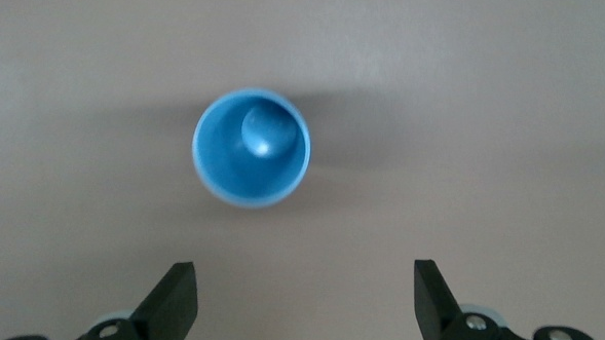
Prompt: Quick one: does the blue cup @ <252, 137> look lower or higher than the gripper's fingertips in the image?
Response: higher

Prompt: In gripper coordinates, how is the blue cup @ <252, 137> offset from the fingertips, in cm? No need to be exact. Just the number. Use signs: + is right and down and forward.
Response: (-6, -2, 23)

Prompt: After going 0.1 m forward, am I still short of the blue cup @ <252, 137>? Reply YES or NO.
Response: YES

